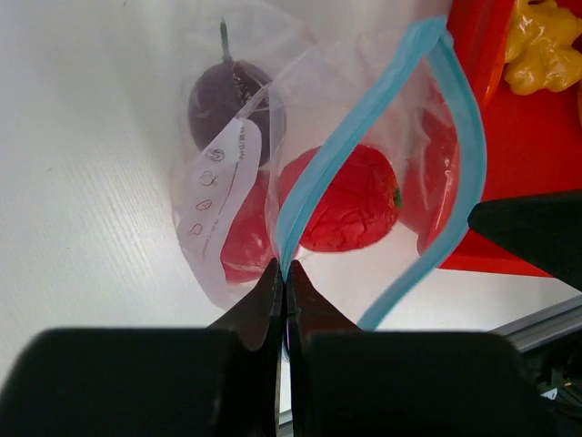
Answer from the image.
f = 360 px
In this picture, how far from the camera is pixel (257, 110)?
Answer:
10.1 inches
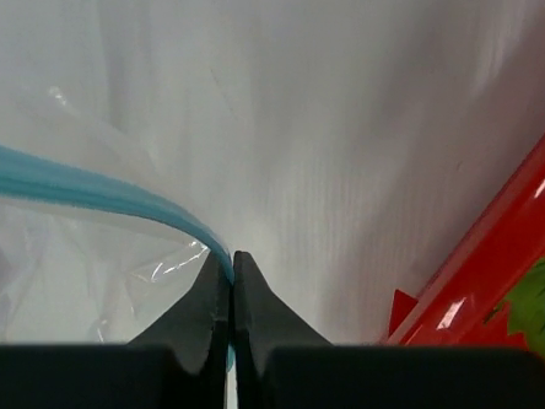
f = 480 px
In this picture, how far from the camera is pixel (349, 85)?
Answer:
7.9 inches
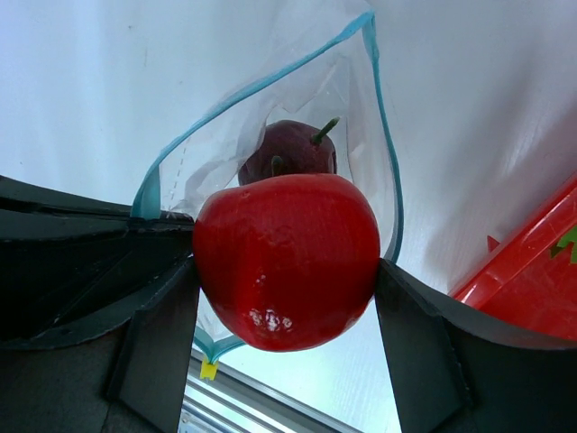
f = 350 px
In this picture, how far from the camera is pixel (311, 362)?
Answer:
13.7 inches
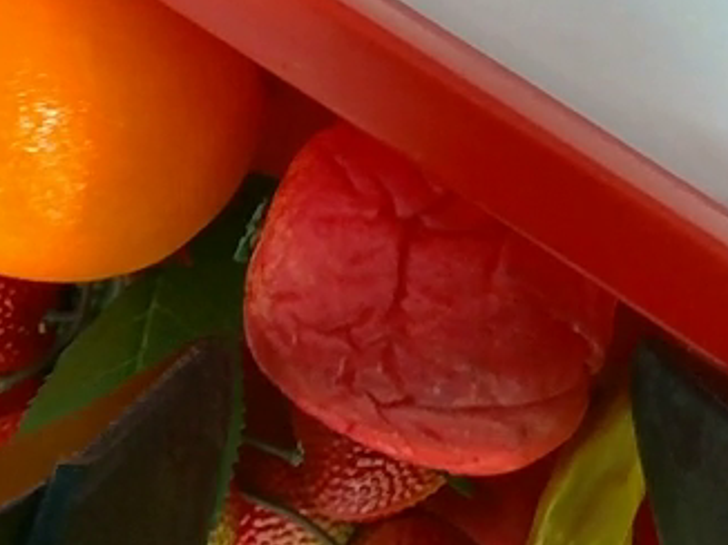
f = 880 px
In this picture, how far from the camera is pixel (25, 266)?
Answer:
6.5 inches
